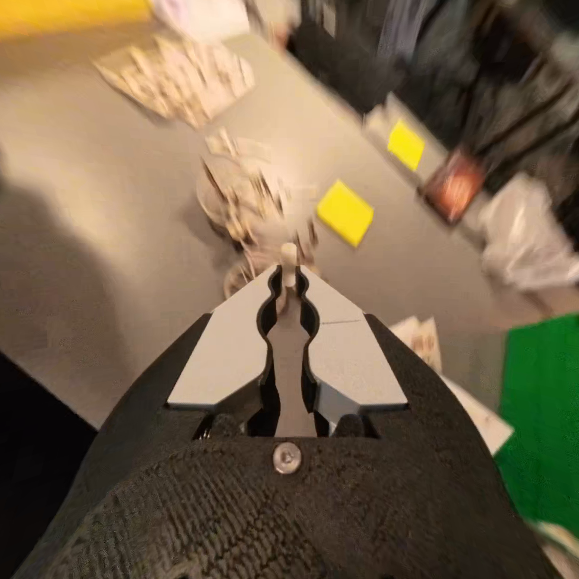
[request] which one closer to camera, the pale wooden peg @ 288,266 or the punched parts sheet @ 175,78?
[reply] The nearer one is the pale wooden peg.
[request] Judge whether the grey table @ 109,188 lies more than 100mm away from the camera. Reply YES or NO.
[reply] YES
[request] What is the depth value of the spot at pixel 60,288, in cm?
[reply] It's roughly 22cm from the lens.
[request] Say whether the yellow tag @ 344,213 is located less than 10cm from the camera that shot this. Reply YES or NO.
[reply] NO
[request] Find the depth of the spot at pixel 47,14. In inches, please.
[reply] Depth: 11in.
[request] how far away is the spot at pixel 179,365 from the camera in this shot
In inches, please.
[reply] Around 3in.
